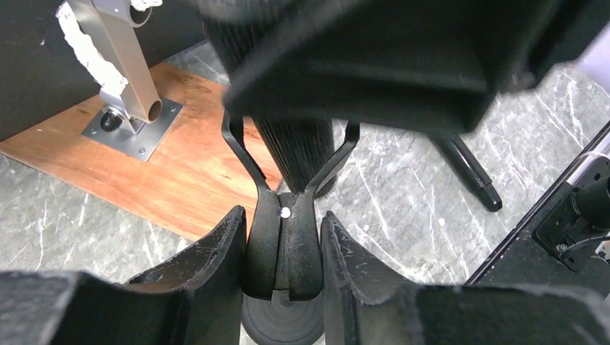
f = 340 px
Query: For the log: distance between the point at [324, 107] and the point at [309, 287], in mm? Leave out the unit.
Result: 58
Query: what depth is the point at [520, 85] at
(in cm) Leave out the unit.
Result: 9.8
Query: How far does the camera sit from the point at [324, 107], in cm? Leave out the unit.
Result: 11.2
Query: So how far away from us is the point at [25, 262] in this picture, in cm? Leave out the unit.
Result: 39.5
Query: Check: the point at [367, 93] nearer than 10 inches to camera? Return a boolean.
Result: true
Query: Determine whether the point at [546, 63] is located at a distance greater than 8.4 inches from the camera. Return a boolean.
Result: false
